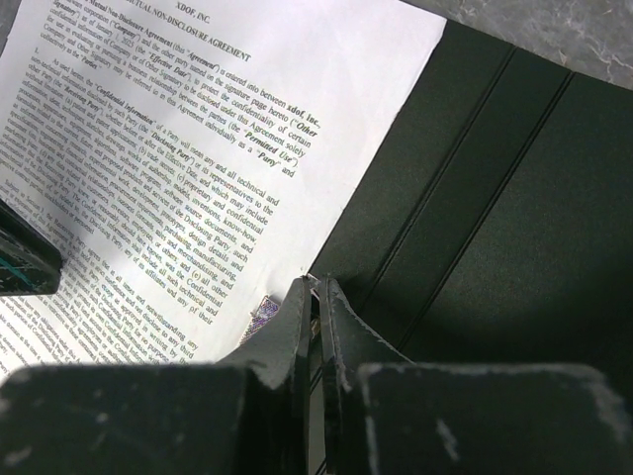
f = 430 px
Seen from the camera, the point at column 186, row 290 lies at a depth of 7.2 inches.
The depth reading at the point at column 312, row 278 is 6.3 inches.
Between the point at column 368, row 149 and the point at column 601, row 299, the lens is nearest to the point at column 601, row 299.
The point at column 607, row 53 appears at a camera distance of 5.0 inches.
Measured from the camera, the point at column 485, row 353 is 5.4 inches away.
